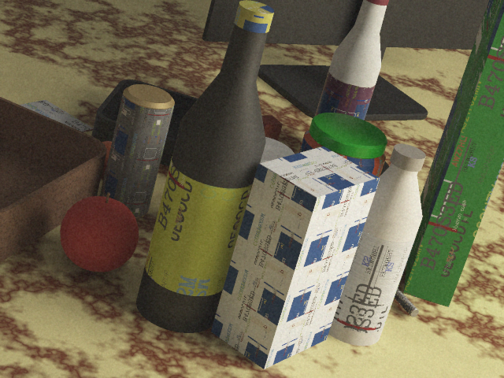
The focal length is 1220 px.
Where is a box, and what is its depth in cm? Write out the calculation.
Pixel: (293, 254)
Opposite edges: (255, 363), (326, 148)
Apparent size = sqrt((326 - 255)^2 + (363 - 148)^2) = 226 px
Actual size ≈ 20.4 cm
Distance = focal length * actual size / apparent size = 1220 * 20.4 / 226 = 110.1 cm
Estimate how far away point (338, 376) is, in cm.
110.9
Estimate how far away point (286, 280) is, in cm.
105.1
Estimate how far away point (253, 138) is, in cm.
104.0
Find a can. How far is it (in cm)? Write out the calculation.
Pixel: (138, 146)
Opposite edges: (111, 144), (161, 156)
Apparent size = sqrt((161 - 111)^2 + (156 - 144)^2) = 51 px
Actual size ≈ 5.2 cm
Distance = focal length * actual size / apparent size = 1220 * 5.2 / 51 = 124.4 cm
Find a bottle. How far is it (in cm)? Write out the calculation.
Pixel: (381, 251)
Opposite edges: (353, 344), (416, 148)
Apparent size = sqrt((416 - 353)^2 + (344 - 148)^2) = 206 px
Actual size ≈ 19.8 cm
Distance = focal length * actual size / apparent size = 1220 * 19.8 / 206 = 117.3 cm
